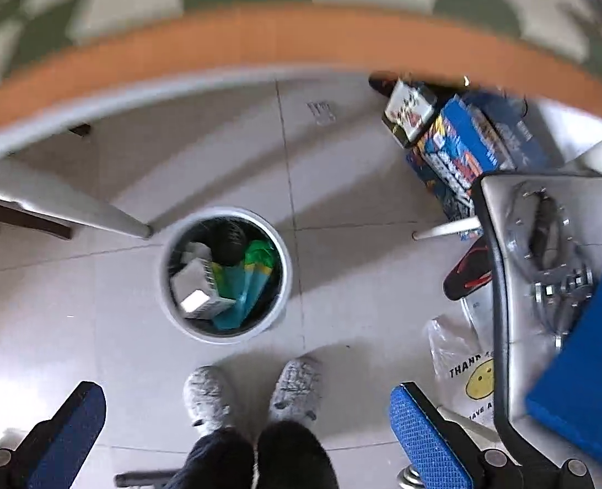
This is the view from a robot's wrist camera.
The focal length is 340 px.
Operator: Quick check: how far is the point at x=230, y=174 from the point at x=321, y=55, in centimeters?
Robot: 76.8
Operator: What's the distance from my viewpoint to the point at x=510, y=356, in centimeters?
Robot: 42.8
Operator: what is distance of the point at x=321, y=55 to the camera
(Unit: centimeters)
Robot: 16.8
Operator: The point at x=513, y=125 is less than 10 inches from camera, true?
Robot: no
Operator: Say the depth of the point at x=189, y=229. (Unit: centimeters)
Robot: 62.2
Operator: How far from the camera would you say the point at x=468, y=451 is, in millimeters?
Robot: 67
